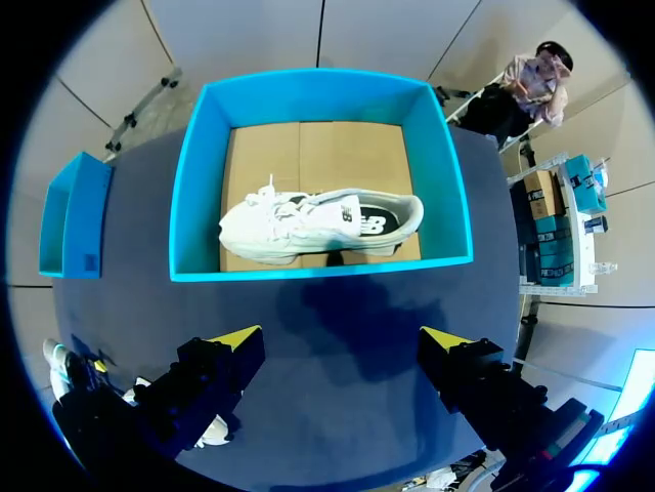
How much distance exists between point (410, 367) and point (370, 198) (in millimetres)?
319

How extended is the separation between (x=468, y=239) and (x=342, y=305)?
0.222 metres

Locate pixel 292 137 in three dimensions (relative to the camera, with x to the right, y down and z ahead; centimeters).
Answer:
(-9.4, -21.5, 35.9)

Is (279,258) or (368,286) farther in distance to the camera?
(368,286)

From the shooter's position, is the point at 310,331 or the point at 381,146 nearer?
the point at 310,331

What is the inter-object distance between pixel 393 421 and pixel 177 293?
506 millimetres

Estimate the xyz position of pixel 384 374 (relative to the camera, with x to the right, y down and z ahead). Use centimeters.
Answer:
(7.9, 22.9, 35.1)

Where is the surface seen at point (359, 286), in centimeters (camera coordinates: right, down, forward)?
(3.0, 5.8, 35.9)

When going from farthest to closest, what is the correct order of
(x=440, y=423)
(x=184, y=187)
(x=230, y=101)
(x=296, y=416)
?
(x=440, y=423) > (x=296, y=416) > (x=230, y=101) > (x=184, y=187)

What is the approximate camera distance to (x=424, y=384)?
0.359 m

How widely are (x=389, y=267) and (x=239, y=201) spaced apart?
0.904ft

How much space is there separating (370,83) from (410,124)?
0.401 ft

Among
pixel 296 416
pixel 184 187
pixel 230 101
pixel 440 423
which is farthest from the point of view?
pixel 440 423

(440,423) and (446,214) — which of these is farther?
(440,423)

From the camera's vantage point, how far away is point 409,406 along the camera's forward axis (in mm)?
352

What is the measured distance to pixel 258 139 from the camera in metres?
0.349

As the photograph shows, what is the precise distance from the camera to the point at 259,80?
23.5 centimetres

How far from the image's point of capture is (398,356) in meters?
0.358

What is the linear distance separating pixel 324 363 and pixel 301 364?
41 millimetres

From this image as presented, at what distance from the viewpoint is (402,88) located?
0.910 feet

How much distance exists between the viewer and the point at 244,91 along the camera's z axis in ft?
0.825

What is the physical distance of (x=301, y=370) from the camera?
333 millimetres

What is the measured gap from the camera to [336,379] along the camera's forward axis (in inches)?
13.36
